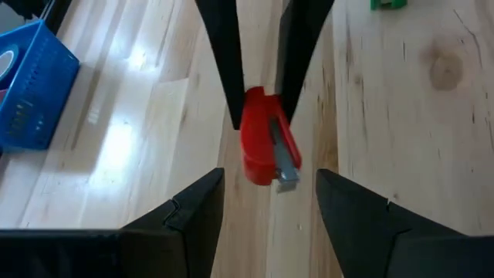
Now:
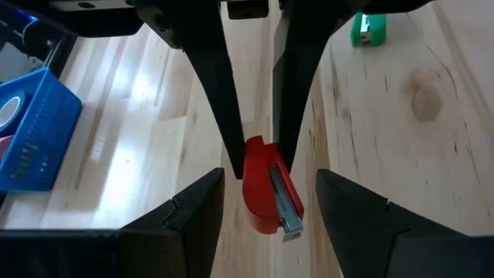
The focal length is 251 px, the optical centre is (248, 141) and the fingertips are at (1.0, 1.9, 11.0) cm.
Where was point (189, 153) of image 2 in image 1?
[190, 115]
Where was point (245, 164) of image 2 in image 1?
[244, 114]
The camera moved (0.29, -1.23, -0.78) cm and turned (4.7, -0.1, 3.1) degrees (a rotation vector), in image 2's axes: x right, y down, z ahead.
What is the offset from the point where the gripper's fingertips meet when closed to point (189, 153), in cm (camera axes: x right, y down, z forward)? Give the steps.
Match in image 1: (190, 115)
Lens distortion: small
Corrected for the turn = (190, 115) rotated by (-4.7, 0.1, -3.1) degrees = (190, 139)
Parallax in y = 139 - 153 = -14 px
Pixels from centre = 139 - 141 = -2 px
Depth = (focal length · move down - pixels from centre · move ahead) / parallax = (251 · (-1.23) - (-2) · (-0.78)) / (-14) = (-308.73 - 1.56) / (-14) = -310.29 / (-14) = 22.2 cm
Right of the camera = (x - centre x) · depth / focal length = (189 - 248) · 22.2 / 251 = -5.2 cm
Down from the camera = (y - centre y) · depth / focal length = (153 - 141) · 22.2 / 251 = 1.1 cm
Offset = (right, down, depth) - fingertips = (-5.2, 1.1, 22.2) - (1.0, 1.9, 11.0) = (-6.2, -0.8, 11.2) cm
Is that point where the fingertips would close? no
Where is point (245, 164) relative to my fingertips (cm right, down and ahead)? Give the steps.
Match in image 1: (244, 114)
Lens distortion: small
Corrected for the turn = (244, 114) rotated by (-4.7, 0.1, -3.1) degrees = (244, 135)
Parallax in y = 135 - 164 = -29 px
Pixels from centre = 135 - 141 = -6 px
Depth = (focal length · move down - pixels from centre · move ahead) / parallax = (251 · (-1.23) - (-6) · (-0.78)) / (-29) = (-308.73 - 4.68) / (-29) = -313.41 / (-29) = 10.8 cm
Right of the camera = (x - centre x) · depth / focal length = (245 - 248) · 10.8 / 251 = -0.1 cm
Down from the camera = (y - centre y) · depth / focal length = (164 - 141) · 10.8 / 251 = 1.0 cm
Offset = (right, down, depth) - fingertips = (-0.1, 1.0, 10.8) - (1.0, 1.9, 11.0) = (-1.1, -0.9, -0.2) cm
Is that point where the fingertips would close? yes
